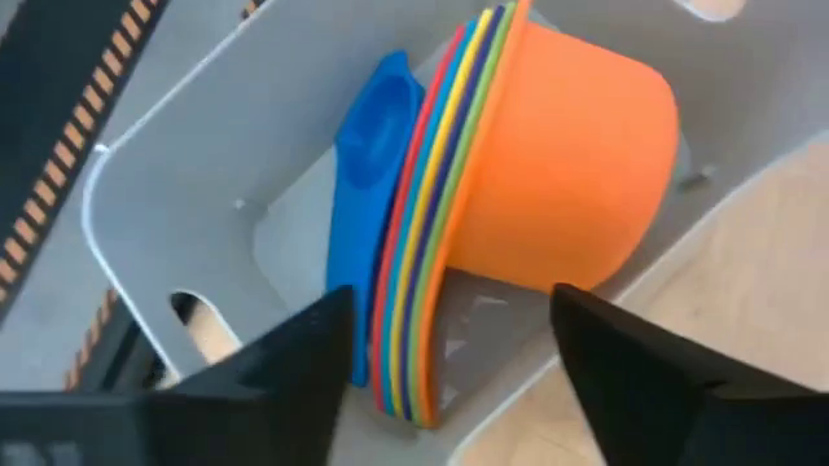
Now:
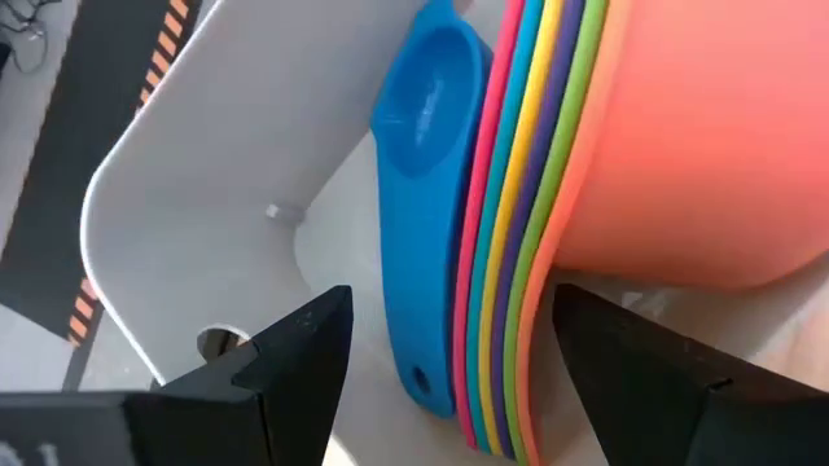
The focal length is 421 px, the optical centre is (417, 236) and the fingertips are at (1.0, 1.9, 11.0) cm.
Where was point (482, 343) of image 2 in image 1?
[394, 332]
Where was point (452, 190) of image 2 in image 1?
[383, 206]
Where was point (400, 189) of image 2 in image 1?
[350, 197]
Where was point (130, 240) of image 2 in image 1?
[128, 224]
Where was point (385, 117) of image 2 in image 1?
[347, 137]
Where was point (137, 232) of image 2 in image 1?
[135, 218]
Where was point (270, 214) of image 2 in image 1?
[236, 206]
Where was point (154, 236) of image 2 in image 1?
[146, 222]
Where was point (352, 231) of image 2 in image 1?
[305, 231]
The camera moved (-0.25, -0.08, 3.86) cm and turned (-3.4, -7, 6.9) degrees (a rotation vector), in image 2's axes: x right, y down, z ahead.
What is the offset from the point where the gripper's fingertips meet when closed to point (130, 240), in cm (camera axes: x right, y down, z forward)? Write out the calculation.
Match in image 1: (128, 224)
Lens distortion: small
Corrected for the turn = (128, 224) rotated by (3.4, 7, -6.9) degrees = (197, 230)
Parallax in x = 197 - 130 = 67 px
Pixels from centre = 197 - 417 = -220 px
Depth = (focal length * move right - pixels from centre * move ahead) / parallax = (421 * (-0.25) - (-220) * 3.86) / 67 = (-105.25 - (-849.2)) / 67 = 743.95 / 67 = 11.1 cm
Right of the camera = (x - centre x) * depth / focal length = (130 - 417) * 11.1 / 421 = -7.6 cm
Down from the camera = (y - centre y) * depth / focal length = (240 - 236) * 11.1 / 421 = 0.1 cm
From the fingertips = (right, down, depth) - fingertips = (-7.6, 0.1, 11.1) - (1.0, 1.9, 11.0) = (-8.6, -1.8, 0.1) cm
Between the fingers? no
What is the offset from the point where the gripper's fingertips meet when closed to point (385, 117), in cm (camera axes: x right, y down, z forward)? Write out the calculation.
Match in image 1: (347, 137)
Lens distortion: small
Corrected for the turn = (347, 137) rotated by (3.4, 7, -6.9) degrees = (385, 118)
Parallax in y = 118 - 117 = 1 px, too small to triangulate
Depth ~ 14.0 cm
Right of the camera = (x - centre x) * depth / focal length = (385 - 417) * 14.0 / 421 = -1.1 cm
Down from the camera = (y - centre y) * depth / focal length = (117 - 236) * 14.0 / 421 = -4.0 cm
From the fingertips = (right, down, depth) - fingertips = (-1.1, -4.0, 14.0) - (1.0, 1.9, 11.0) = (-2.1, -5.9, 3.0) cm
Between the fingers? no
